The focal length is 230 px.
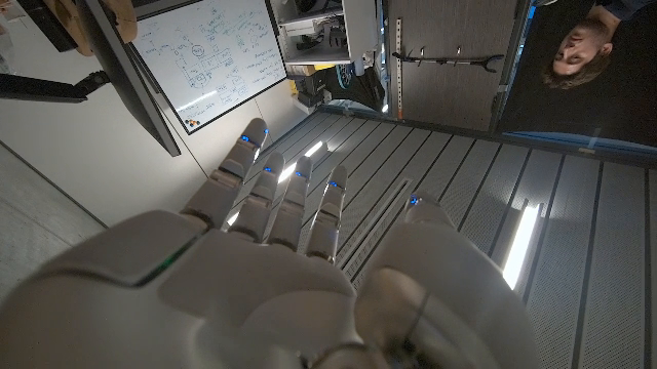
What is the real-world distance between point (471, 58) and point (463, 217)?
1.227 meters

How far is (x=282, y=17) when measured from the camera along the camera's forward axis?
225.2 centimetres

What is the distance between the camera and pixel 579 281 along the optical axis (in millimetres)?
1222

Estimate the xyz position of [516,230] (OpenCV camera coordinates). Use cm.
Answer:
(112.3, 21.6, 132.6)

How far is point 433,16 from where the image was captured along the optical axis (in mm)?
1860

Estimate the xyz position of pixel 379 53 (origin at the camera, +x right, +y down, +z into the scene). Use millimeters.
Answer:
(549, -1252, 2260)

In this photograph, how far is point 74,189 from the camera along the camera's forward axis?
1767 millimetres

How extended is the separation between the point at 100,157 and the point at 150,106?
1846mm

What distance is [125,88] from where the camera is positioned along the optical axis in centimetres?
55.4

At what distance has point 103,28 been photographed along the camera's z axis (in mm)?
468

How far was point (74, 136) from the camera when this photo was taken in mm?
1682

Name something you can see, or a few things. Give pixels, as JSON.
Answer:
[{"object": "person", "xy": [585, 46]}]

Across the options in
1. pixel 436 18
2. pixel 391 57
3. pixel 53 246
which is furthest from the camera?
pixel 391 57

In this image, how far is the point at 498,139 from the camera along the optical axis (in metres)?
2.091

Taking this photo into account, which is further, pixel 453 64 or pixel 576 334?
pixel 453 64

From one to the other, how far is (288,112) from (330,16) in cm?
114.4

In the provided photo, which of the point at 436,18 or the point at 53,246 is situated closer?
the point at 53,246

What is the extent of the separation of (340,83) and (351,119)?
0.556 meters
